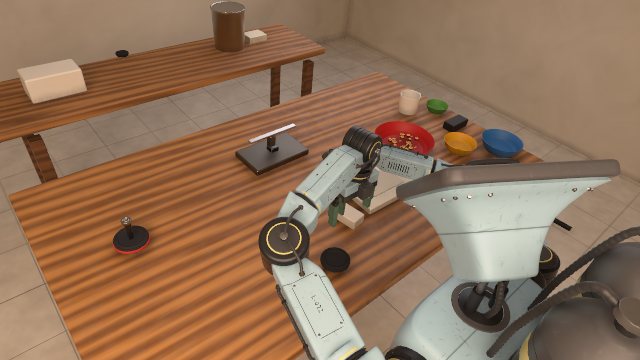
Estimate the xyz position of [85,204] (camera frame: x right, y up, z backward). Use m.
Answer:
(-0.797, -0.083, -1.454)

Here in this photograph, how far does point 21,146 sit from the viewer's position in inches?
113.50

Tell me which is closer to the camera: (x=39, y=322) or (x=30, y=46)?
(x=39, y=322)

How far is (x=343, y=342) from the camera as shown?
2.286 feet

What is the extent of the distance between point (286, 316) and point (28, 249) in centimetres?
177.3

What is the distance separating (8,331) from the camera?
6.201 feet

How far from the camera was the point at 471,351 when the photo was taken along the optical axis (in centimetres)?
68.4

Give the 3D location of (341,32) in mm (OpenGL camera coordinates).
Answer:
(244, 1674, -4858)

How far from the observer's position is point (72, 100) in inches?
73.36

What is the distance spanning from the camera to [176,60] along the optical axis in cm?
224.4

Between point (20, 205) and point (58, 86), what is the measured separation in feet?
2.13

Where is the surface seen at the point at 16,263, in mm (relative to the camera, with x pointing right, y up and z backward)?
(-1535, -422, -2166)

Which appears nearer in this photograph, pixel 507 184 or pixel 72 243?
pixel 507 184

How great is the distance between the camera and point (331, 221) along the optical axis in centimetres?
104.9

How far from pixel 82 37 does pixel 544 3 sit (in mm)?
3428

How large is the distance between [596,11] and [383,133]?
2.17m

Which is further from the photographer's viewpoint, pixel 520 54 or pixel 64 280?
pixel 520 54

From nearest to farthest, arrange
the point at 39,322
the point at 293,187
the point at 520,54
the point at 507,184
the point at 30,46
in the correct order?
the point at 507,184, the point at 293,187, the point at 39,322, the point at 30,46, the point at 520,54

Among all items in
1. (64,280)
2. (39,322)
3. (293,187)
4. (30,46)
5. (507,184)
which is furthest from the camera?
(30,46)

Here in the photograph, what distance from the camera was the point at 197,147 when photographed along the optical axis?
5.755 feet

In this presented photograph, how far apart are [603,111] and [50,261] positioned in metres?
3.54

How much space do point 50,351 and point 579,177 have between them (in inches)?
82.51

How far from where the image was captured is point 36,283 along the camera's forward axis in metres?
2.09
